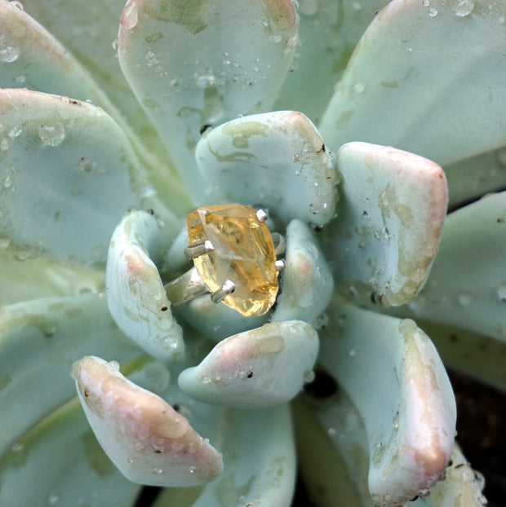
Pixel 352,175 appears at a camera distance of 130 millimetres.
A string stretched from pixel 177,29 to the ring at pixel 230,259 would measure 32 millimetres.
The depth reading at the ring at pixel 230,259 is 132 millimetres.
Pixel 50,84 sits 146 millimetres from the camera.
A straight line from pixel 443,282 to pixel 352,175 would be 30 millimetres long.
